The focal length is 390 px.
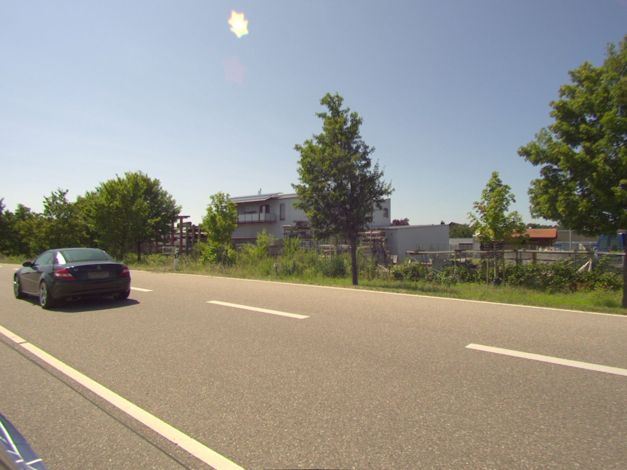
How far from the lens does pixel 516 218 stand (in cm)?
1764

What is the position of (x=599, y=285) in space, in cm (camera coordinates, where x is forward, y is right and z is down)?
(1708, 1246, 215)

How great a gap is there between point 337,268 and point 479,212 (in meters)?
9.42

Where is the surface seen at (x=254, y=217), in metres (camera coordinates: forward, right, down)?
(57.24, -8.61, -2.49)

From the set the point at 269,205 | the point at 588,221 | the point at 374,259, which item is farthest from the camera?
the point at 269,205

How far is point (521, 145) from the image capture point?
40.7ft

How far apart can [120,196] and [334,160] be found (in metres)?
18.6

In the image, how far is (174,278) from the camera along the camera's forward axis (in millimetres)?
7859

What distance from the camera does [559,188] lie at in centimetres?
1159

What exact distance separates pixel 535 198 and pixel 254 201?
47.2 meters

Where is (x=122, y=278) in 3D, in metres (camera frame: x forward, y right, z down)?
(6.94, -3.41, 0.75)

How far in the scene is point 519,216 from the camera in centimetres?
1845

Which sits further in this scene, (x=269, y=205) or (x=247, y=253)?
(x=269, y=205)

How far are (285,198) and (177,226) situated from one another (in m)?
19.3

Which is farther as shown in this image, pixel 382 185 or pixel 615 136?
pixel 382 185

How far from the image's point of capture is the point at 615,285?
16.7 metres

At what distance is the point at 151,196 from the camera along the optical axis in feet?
115

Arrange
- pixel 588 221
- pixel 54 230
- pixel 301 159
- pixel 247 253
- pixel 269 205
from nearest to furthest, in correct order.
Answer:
pixel 588 221
pixel 301 159
pixel 247 253
pixel 54 230
pixel 269 205

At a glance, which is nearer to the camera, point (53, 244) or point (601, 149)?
point (601, 149)

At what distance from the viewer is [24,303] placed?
9.43 metres

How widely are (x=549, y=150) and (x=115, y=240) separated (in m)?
27.4

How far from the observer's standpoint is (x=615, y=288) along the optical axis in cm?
1675

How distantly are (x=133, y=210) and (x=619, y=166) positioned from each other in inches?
1064
